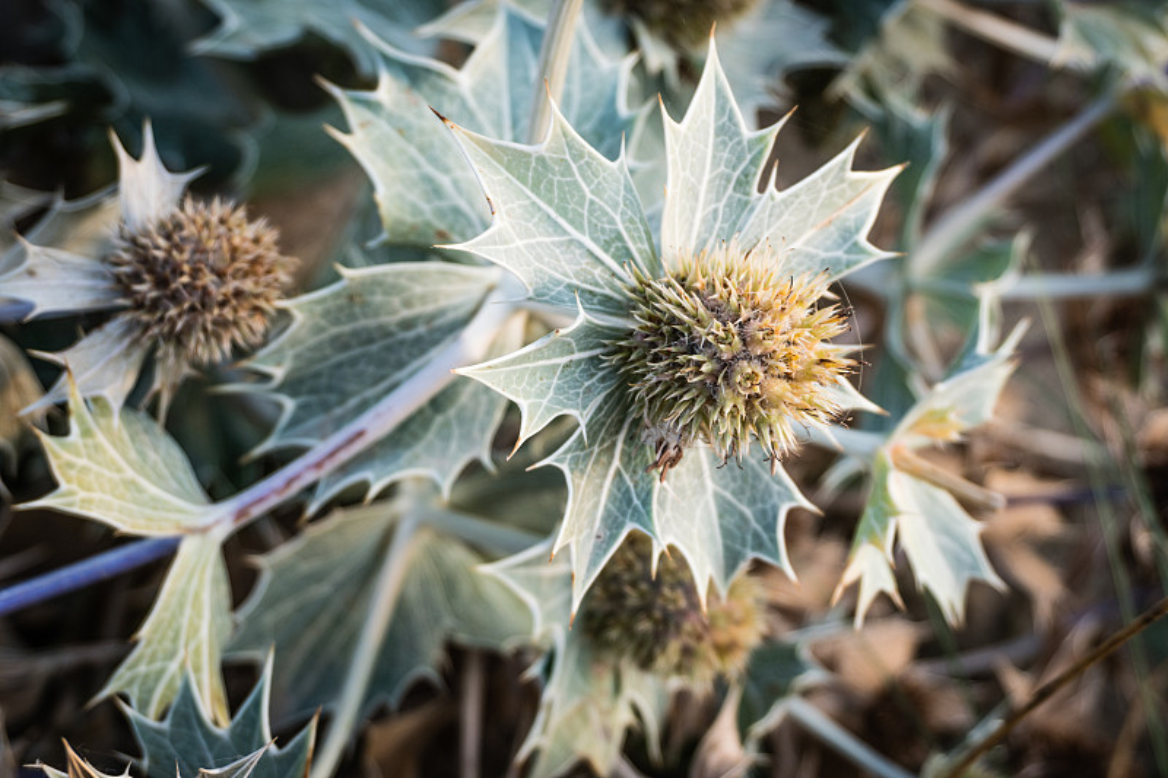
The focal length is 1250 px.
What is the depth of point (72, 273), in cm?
14.3
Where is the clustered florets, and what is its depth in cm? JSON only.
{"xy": [730, 356], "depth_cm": 12.3}
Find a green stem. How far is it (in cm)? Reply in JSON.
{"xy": [374, 418], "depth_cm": 13.8}
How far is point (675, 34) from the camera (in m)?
0.175
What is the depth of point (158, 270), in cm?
14.0
